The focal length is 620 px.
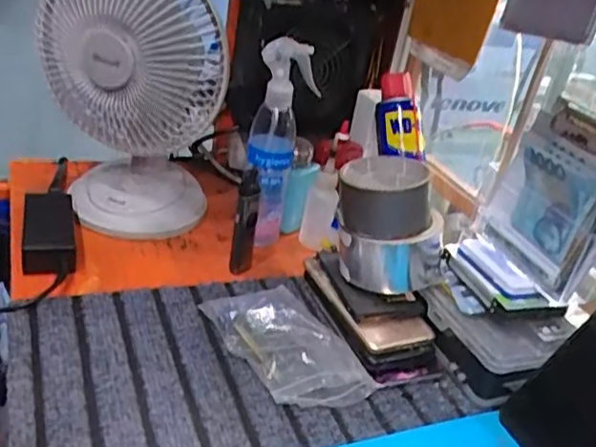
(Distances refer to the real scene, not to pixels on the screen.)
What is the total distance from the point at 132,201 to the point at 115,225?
0.04 meters

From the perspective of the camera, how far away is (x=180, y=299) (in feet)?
1.92

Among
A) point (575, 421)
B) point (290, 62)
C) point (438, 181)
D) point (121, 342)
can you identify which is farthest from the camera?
point (438, 181)

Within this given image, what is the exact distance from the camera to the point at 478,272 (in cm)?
56.1

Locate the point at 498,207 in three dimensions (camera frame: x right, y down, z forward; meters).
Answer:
(0.189, -0.015, 0.585)

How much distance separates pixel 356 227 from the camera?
55.2 centimetres

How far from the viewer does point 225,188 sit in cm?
87.2

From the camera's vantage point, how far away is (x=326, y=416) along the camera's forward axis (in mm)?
479

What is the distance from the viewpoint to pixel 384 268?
0.57 meters

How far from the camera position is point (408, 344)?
0.54m

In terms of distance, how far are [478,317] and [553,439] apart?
0.368ft

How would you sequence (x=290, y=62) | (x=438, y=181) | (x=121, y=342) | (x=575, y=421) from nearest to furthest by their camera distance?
(x=575, y=421)
(x=121, y=342)
(x=290, y=62)
(x=438, y=181)

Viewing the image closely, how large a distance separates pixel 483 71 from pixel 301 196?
113.7 cm

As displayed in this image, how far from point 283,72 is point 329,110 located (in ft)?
0.61

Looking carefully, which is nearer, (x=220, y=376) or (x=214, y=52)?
(x=220, y=376)

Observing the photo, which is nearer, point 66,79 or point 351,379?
point 351,379

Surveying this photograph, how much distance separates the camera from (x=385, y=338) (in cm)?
54.8

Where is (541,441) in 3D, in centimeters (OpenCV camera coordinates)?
(18.6, 16.7, 47.5)

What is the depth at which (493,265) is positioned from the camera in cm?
55.2

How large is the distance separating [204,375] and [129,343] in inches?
2.83

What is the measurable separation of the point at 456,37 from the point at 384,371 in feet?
1.25

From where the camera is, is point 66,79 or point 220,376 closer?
point 220,376

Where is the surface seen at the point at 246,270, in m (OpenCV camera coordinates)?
(-0.054, 0.050, 0.655)
